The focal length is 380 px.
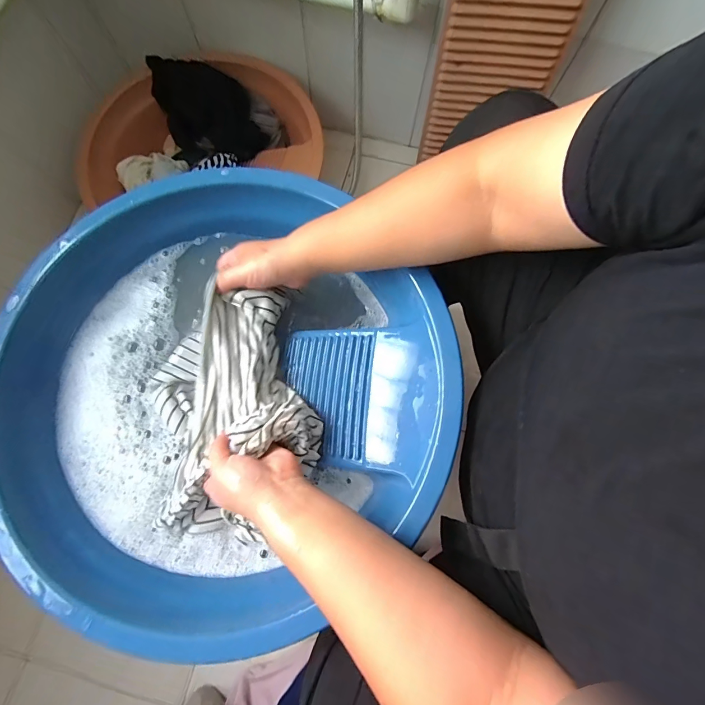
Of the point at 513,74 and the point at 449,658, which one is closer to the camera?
the point at 449,658

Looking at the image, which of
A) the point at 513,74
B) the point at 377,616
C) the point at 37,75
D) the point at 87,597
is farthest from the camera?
the point at 37,75

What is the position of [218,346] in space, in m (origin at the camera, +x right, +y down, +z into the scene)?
(-0.149, -0.007, 0.420)

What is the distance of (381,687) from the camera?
0.817 ft

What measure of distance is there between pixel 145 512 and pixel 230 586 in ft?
0.40

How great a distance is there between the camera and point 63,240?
43.6 cm

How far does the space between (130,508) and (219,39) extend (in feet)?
3.03

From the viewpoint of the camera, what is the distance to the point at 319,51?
75.5cm

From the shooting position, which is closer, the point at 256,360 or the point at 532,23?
the point at 256,360

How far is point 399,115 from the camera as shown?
2.910 ft

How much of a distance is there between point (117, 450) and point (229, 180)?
0.34 metres

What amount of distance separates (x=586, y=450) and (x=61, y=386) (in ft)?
1.75

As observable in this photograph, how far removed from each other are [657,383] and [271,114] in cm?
93.0

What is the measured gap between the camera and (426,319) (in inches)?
15.67

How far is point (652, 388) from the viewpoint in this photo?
0.18m

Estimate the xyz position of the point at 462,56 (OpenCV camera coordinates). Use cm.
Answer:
(17.8, -48.1, 61.2)

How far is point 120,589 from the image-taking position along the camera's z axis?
36.2cm

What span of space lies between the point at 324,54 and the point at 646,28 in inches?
21.77

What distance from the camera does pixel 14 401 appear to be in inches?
16.18

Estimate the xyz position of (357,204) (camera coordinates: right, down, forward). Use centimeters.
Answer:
(0.5, -14.2, 36.0)

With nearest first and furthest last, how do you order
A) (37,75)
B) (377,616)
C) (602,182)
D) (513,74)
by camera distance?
(602,182) → (377,616) → (513,74) → (37,75)

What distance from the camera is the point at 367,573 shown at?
275 millimetres

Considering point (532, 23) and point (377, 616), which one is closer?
point (377, 616)
